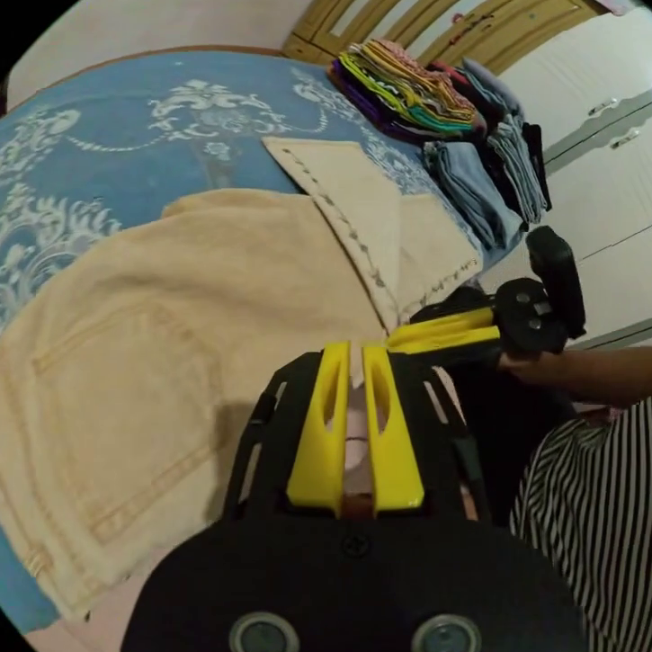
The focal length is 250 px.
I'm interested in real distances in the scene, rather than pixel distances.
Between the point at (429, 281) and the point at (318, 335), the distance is 281 mm.
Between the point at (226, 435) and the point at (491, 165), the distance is 1335 mm.
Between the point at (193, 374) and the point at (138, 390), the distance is 53 mm.
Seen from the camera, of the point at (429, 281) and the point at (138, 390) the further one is the point at (429, 281).
